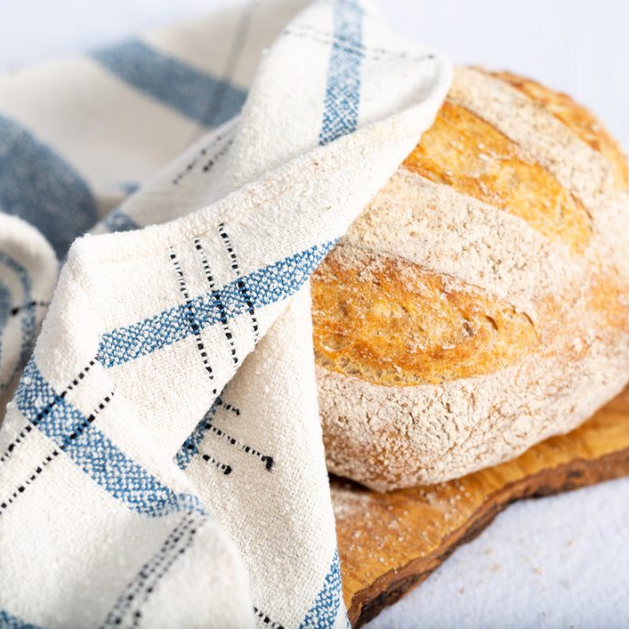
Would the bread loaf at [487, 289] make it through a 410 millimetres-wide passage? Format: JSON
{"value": true}
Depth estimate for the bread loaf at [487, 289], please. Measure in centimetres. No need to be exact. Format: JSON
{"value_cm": 40}
